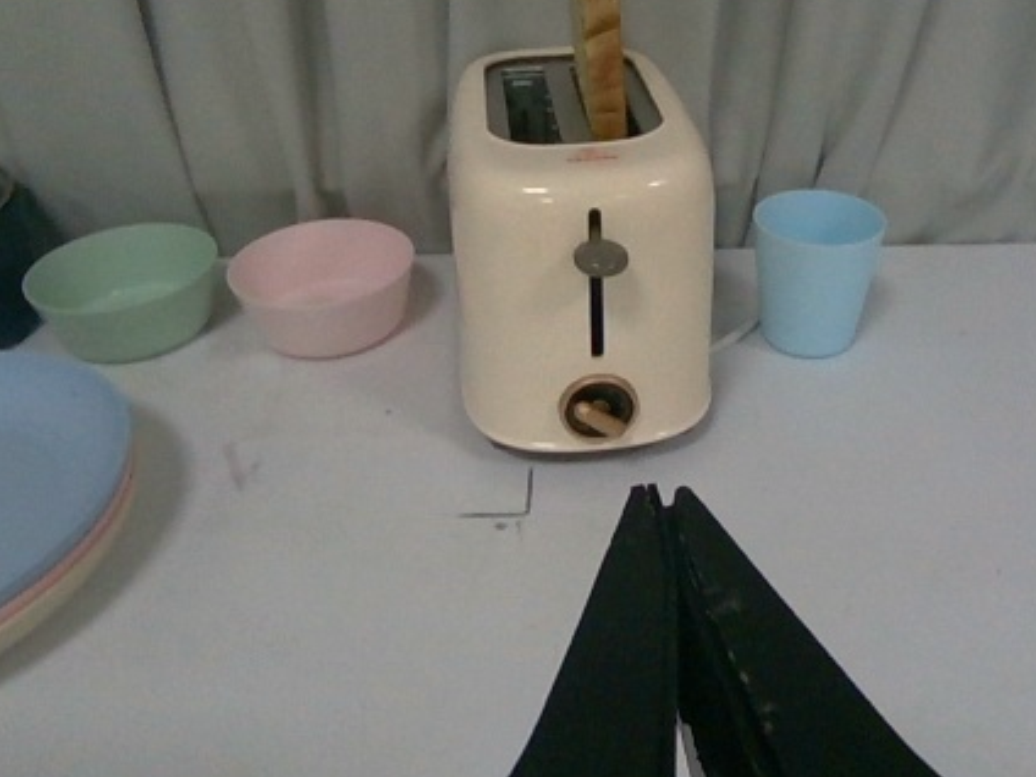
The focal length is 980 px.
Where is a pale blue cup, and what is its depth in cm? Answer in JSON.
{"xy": [831, 221], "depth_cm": 59.9}
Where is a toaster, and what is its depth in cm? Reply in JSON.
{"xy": [577, 233], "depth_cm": 44.0}
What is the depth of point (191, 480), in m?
0.51
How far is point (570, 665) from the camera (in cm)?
7.3
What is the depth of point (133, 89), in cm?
62.9
